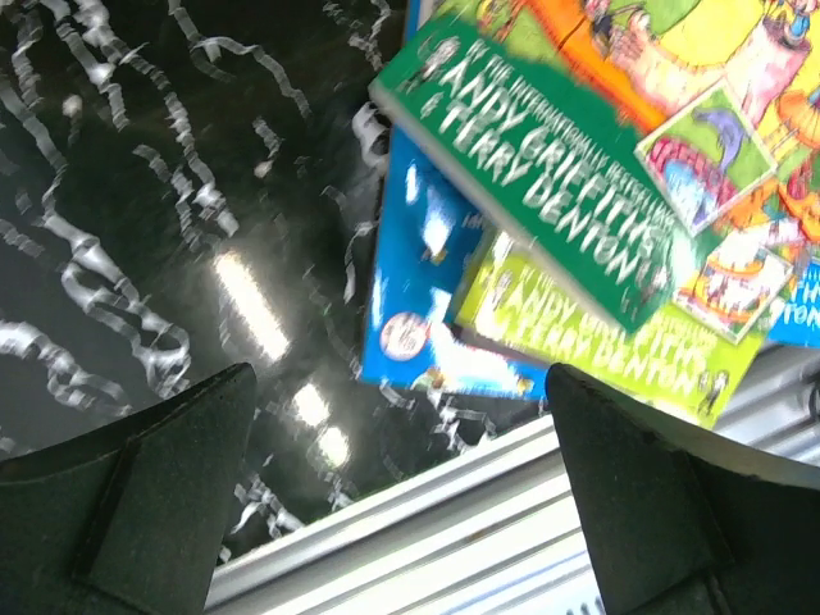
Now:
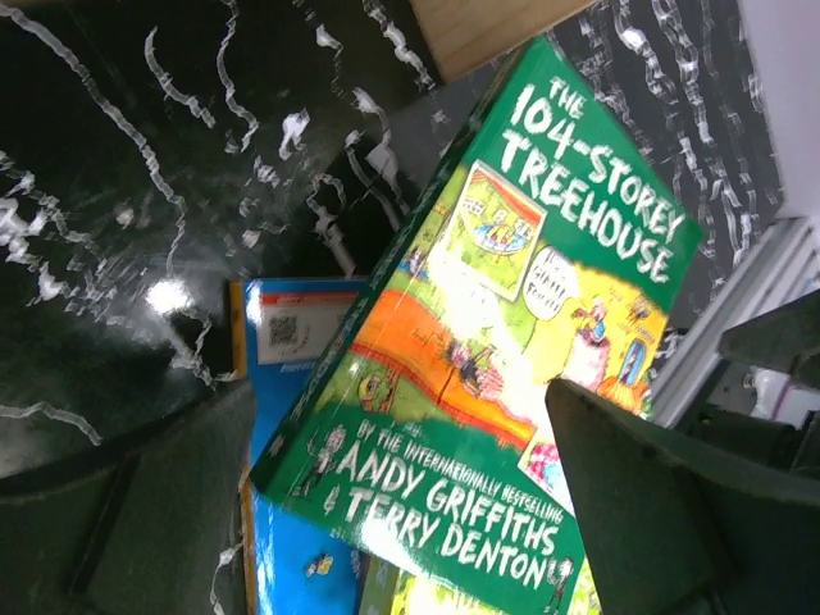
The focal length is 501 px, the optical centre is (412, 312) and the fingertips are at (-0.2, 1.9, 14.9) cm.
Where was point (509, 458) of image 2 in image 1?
[625, 136]
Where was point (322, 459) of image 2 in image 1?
[428, 66]
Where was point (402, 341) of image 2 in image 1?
out of view
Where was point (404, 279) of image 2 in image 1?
out of view
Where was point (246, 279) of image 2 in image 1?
out of view
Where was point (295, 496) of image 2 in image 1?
[397, 92]
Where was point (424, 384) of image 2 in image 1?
[547, 24]
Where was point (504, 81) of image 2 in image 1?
out of view
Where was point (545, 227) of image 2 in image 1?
out of view
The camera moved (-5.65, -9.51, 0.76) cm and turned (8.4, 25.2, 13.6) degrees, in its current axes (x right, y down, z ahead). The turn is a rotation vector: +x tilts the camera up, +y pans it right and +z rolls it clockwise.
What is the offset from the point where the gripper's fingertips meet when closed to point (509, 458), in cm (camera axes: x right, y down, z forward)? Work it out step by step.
In image 1: (625, 136)
Lens distortion: small
With the camera's turn undone = (625, 136) rotated by (-8.4, -25.2, -13.6) degrees = (358, 208)
Disparity in y = 208 - 458 = -250 px
Pixels from centre = 208 - 312 = -104 px
Depth = (focal length · move down - pixels from centre · move ahead) / disparity = (501 · (-9.51) - (-104) · 0.76) / (-250) = (-4764.51 - (-79.04)) / (-250) = -4685.47 / (-250) = 18.7 cm
Right of the camera = (x - centre x) · depth / focal length = (509 - 412) · 18.7 / 501 = 3.6 cm
Down from the camera = (y - centre y) · depth / focal length = (458 - 312) · 18.7 / 501 = 5.4 cm
Offset = (right, down, depth) - fingertips = (3.6, 5.4, 18.7) - (-0.2, 1.9, 14.9) = (3.8, 3.5, 3.8) cm
Is that point where the fingertips would close? no
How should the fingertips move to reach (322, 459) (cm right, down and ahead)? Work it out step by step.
In image 1: (428, 66)
Lens distortion: small
With the camera's turn undone = (428, 66) rotated by (-8.4, -25.2, -13.6) degrees = (148, 161)
Disparity in y = 161 - 459 = -298 px
Pixels from centre = 161 - 312 = -151 px
Depth = (focal length · move down - pixels from centre · move ahead) / disparity = (501 · (-9.51) - (-151) · 0.76) / (-298) = (-4764.51 - (-114.76)) / (-298) = -4649.75 / (-298) = 15.6 cm
Right of the camera = (x - centre x) · depth / focal length = (322 - 412) · 15.6 / 501 = -2.8 cm
Down from the camera = (y - centre y) · depth / focal length = (459 - 312) · 15.6 / 501 = 4.6 cm
Offset = (right, down, depth) - fingertips = (-2.8, 4.6, 15.6) - (-0.2, 1.9, 14.9) = (-2.6, 2.7, 0.7) cm
Is that point where the fingertips would close? no
